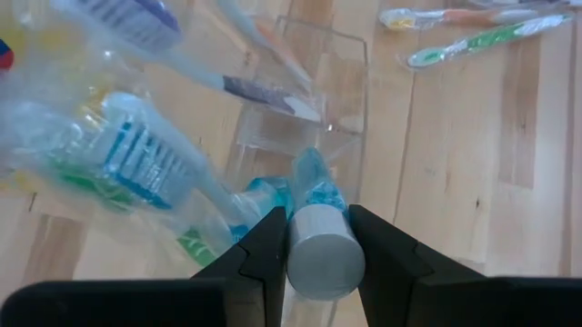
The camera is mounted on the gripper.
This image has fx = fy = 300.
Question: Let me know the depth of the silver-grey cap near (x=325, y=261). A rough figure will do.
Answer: Approximately 8 centimetres.

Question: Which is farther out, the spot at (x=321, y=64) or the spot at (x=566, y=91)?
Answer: The spot at (x=566, y=91), by depth.

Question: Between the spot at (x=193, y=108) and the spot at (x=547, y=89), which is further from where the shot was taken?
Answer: The spot at (x=547, y=89) lies farther out.

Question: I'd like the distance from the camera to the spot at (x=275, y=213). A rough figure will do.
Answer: It's about 10 centimetres away.

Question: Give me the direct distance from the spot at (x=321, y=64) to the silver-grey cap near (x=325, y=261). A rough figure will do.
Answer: Estimated: 20 centimetres.

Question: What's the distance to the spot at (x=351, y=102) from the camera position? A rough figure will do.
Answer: Around 25 centimetres.

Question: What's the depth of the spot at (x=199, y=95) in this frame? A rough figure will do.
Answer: It's about 23 centimetres away.

